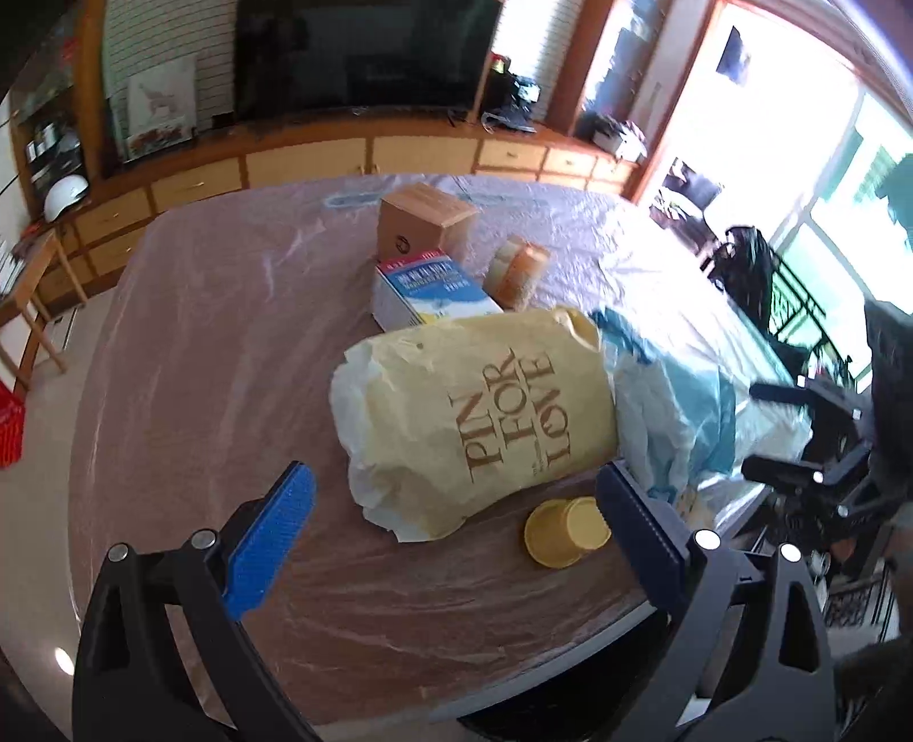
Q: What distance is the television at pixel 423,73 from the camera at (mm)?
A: 1238
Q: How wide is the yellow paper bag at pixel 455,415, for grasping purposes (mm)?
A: 80
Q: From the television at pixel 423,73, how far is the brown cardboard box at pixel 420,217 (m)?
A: 1.709
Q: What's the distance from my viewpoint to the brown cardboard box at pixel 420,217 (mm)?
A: 211
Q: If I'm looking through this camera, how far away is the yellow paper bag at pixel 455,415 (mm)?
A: 135
